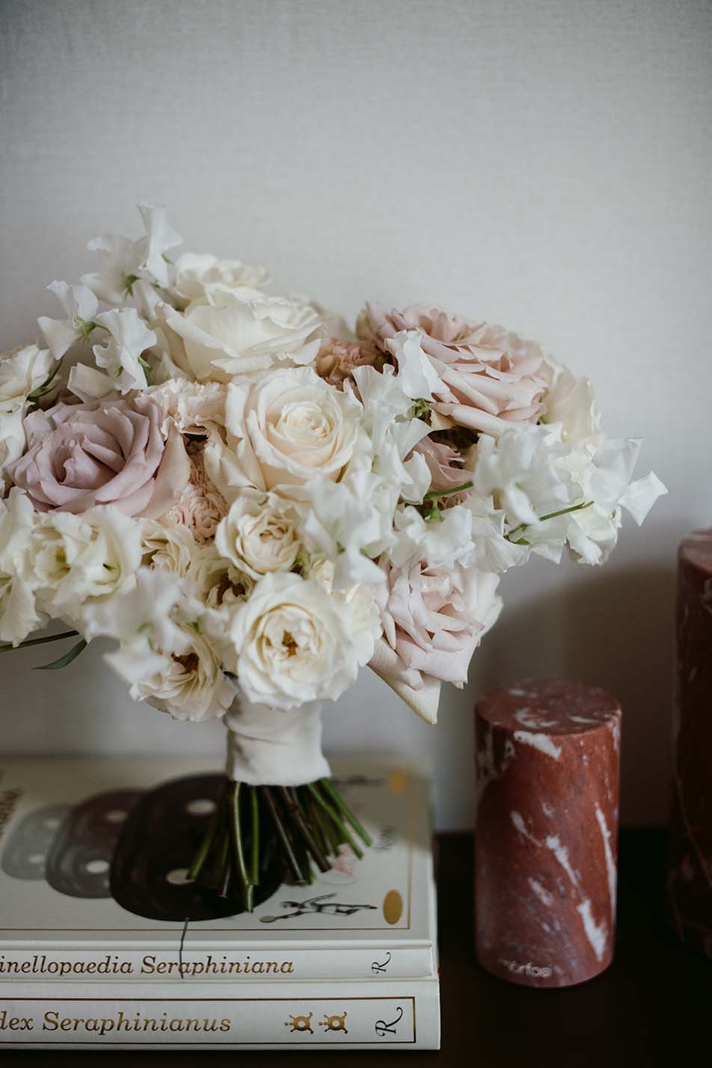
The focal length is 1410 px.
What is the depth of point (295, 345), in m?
0.714
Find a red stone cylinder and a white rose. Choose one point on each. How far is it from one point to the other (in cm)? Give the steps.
Red stone cylinder: at (546, 831), depth ~ 76.4 cm
White rose: at (237, 334), depth ~ 71.0 cm
Offset in the image plane ~ 30.8 cm
Depth offset = 76.4 - 71.0 = 5.4 cm
Straight-line distance = sqrt(offset in the image plane**2 + depth offset**2) = sqrt(30.8**2 + 5.4**2) = 31.3 cm
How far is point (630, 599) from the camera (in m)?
0.913
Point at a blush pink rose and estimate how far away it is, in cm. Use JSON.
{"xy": [467, 364], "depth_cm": 71.7}
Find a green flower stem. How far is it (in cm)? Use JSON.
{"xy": [239, 845], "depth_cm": 78.1}
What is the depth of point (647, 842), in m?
0.923
